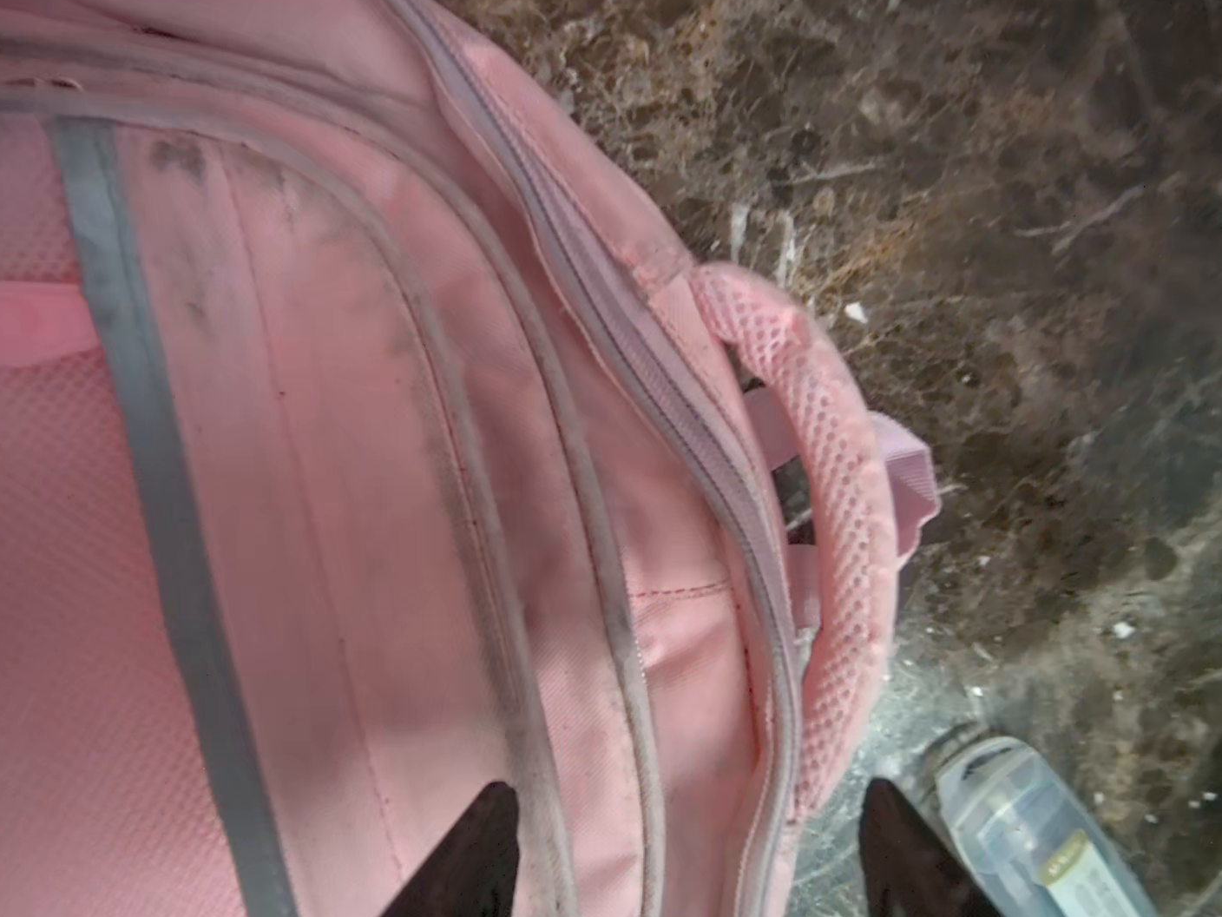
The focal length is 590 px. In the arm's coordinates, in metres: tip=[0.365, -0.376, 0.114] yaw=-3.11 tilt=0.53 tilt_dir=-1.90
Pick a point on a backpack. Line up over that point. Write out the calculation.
Backpack: at (326, 533)
Spot straight below the gripper: (639, 712)
Error right in the picture ≈ -0.062 m
Error up in the picture ≈ 0.042 m
Picture right, in the arm's axes = (cos(yaw), sin(yaw)) = (cos(-3.11), sin(-3.11)) = (-1.000, -0.032)
Picture up, in the arm's axes = (-sin(yaw), cos(yaw)) = (0.032, -1.000)
Move = error right × picture right + error up × picture up = -0.062 × (-1.000, -0.032) + 0.042 × (0.032, -1.000) = (0.063, -0.040) m
Target = tip + move = (0.365, -0.376) + (0.063, -0.040) = (0.428, -0.416) m
Distance to move = √(0.063² + (-0.040)²) = 0.075 m
Lined up already (within 0.02 m)? 0.075 ≥ 0.02, so no
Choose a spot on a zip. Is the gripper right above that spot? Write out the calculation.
Zip: at (604, 302)
Spot straight below the gripper: (639, 712)
Error right in the picture ≈ -0.008 m
Error up in the picture ≈ 0.088 m
Picture right, in the arm's axes = (cos(yaw), sin(yaw)) = (cos(-3.11), sin(-3.11)) = (-1.000, -0.032)
Picture up, in the arm's axes = (-sin(yaw), cos(yaw)) = (0.032, -1.000)
Move = error right × picture right + error up × picture up = -0.008 × (-1.000, -0.032) + 0.088 × (0.032, -1.000) = (0.011, -0.088) m
Target = tip + move = (0.365, -0.376) + (0.011, -0.088) = (0.376, -0.464) m
Distance to move = √(0.011² + (-0.088)²) = 0.089 m
Lined up (within 0.02 m)? 0.089 ≥ 0.02, so no
